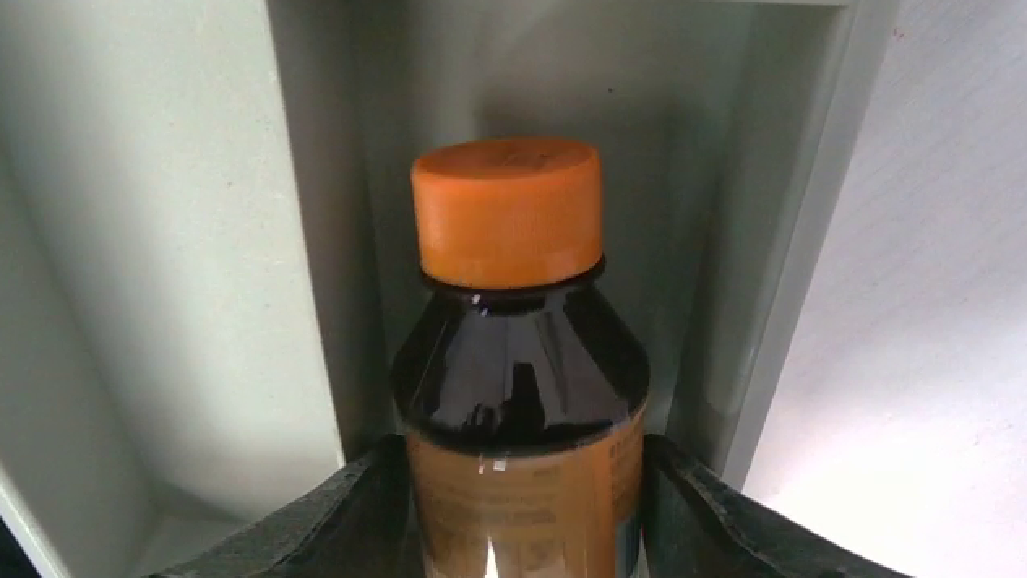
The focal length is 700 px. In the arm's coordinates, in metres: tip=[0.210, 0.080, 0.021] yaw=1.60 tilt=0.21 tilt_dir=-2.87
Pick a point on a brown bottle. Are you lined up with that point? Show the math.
Brown bottle: at (521, 366)
Where the gripper would land: (521, 447)
Error right in the image ≈ 0.001 m
Error up in the image ≈ 0.040 m
Image right, in the arm's axes = (cos(yaw), sin(yaw)) = (cos(1.60), sin(1.60)) = (-0.029, 1.000)
Image up, in the arm's axes = (-sin(yaw), cos(yaw)) = (-1.000, -0.029)
Move = error right * image right + error up * image up = 0.001 * (-0.029, 1.000) + 0.040 * (-1.000, -0.029) = (-0.040, 0.000) m
Goal = tip + move = (0.210, 0.080) + (-0.040, 0.000) = (0.170, 0.080) m
Length of the move = sqrt((-0.040)^2 + 0.000^2) = 0.040 m
Lined up (within 0.02 m)? 0.040 >= 0.02, so no
